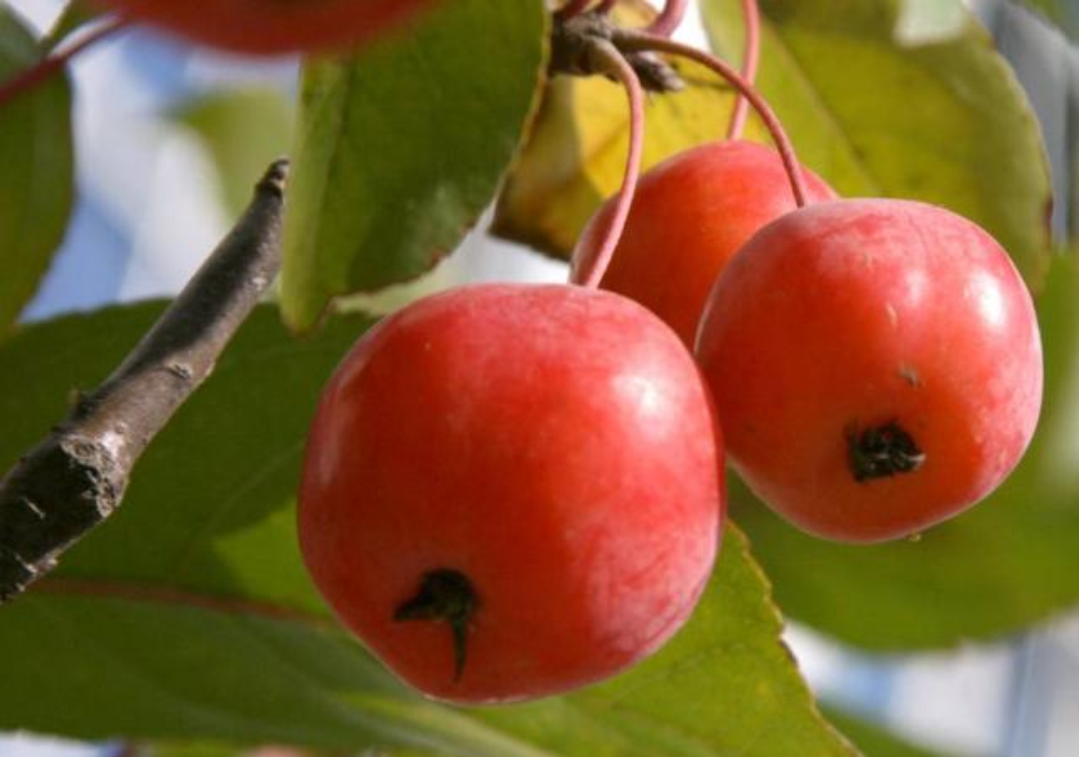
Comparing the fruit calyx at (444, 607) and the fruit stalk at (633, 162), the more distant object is the fruit stalk.
